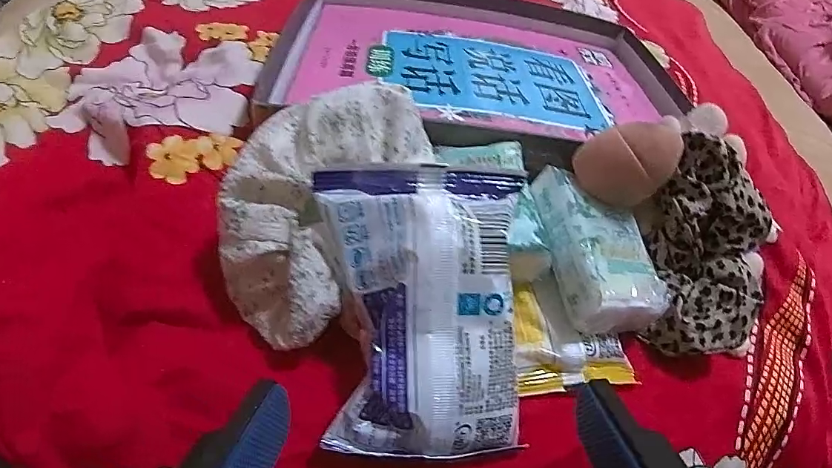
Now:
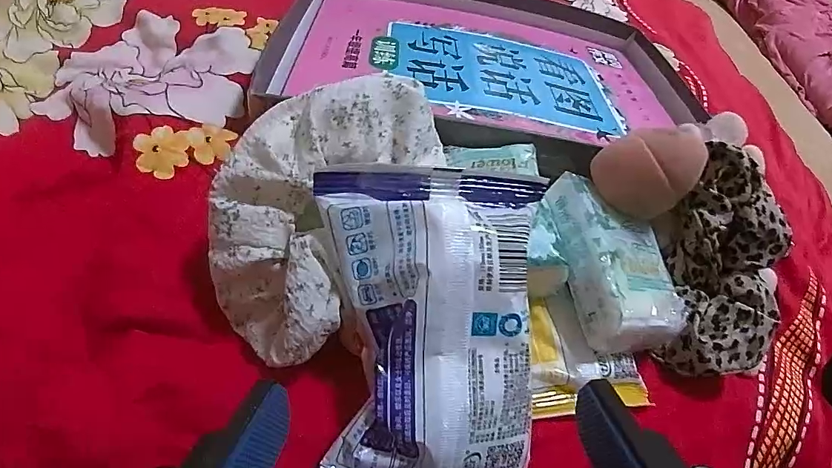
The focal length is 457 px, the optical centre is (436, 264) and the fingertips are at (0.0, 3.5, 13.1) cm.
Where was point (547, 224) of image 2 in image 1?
[530, 214]
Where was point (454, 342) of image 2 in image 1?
[442, 321]
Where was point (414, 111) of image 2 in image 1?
[402, 115]
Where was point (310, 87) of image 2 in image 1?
[308, 95]
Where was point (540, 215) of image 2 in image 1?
[523, 205]
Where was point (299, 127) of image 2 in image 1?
[298, 132]
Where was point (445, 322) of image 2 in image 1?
[433, 302]
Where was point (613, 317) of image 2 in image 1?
[594, 299]
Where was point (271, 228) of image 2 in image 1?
[275, 223]
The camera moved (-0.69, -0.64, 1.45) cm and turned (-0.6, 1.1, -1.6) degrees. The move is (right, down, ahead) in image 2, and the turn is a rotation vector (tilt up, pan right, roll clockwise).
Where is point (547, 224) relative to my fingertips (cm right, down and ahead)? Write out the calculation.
In image 1: (530, 214)
Lens distortion: small
Corrected for the turn = (530, 214) rotated by (0.6, -1.1, 1.6) degrees = (522, 212)
Disparity in x = 522 - 547 = -25 px
Pixels from centre = 522 - 436 = 86 px
Depth = (focal length * move right - pixels from centre * move ahead) / disparity = (457 * (-0.69) - 86 * 1.45) / (-25) = (-315.33 - 124.7) / (-25) = -440.03 / (-25) = 17.6 cm
Right of the camera = (x - centre x) * depth / focal length = (547 - 436) * 17.6 / 457 = 4.3 cm
Down from the camera = (y - centre y) * depth / focal length = (224 - 264) * 17.6 / 457 = -1.5 cm
From the fingertips = (right, down, depth) - fingertips = (4.3, -1.5, 17.6) - (0.0, 3.5, 13.1) = (4.3, -5.0, 4.5) cm
Between the fingers? no
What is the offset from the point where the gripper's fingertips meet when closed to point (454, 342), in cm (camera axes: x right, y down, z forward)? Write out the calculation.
In image 1: (442, 321)
Lens distortion: small
Corrected for the turn = (442, 321) rotated by (0.6, -1.1, 1.6) degrees = (432, 316)
Disparity in y = 316 - 342 = -26 px
Pixels from centre = 316 - 264 = 52 px
Depth = (focal length * move down - pixels from centre * move ahead) / disparity = (457 * (-0.64) - 52 * 1.45) / (-26) = (-292.48 - 75.4) / (-26) = -367.88 / (-26) = 14.1 cm
Right of the camera = (x - centre x) * depth / focal length = (454 - 436) * 14.1 / 457 = 0.6 cm
Down from the camera = (y - centre y) * depth / focal length = (342 - 264) * 14.1 / 457 = 2.4 cm
From the fingertips = (right, down, depth) - fingertips = (0.6, 2.4, 14.1) - (0.0, 3.5, 13.1) = (0.6, -1.1, 1.0) cm
Between the fingers? maybe
